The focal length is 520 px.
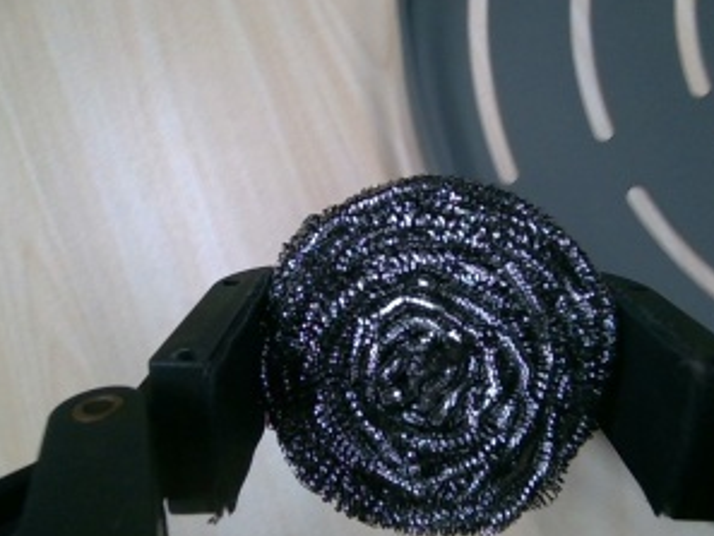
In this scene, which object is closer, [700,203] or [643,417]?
[643,417]

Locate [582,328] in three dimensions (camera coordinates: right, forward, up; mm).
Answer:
(31, 71, -8)

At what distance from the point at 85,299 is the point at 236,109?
0.100 meters

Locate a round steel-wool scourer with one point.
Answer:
[438,402]

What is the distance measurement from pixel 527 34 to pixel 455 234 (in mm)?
170

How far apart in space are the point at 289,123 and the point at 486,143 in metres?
0.079

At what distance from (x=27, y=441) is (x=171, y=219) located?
10.8 centimetres

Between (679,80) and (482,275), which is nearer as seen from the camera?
(482,275)

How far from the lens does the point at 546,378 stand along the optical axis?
0.225 feet

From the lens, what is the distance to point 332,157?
21.0 centimetres

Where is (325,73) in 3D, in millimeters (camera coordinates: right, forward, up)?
(-13, 213, 79)

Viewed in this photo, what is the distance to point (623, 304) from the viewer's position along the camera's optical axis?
3.10 inches

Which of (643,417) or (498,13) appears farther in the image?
(498,13)

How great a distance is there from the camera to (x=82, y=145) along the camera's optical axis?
0.222 m

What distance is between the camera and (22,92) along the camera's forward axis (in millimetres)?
226

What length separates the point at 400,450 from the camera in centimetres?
7.0

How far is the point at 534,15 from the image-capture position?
0.668ft

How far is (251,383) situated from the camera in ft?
0.255
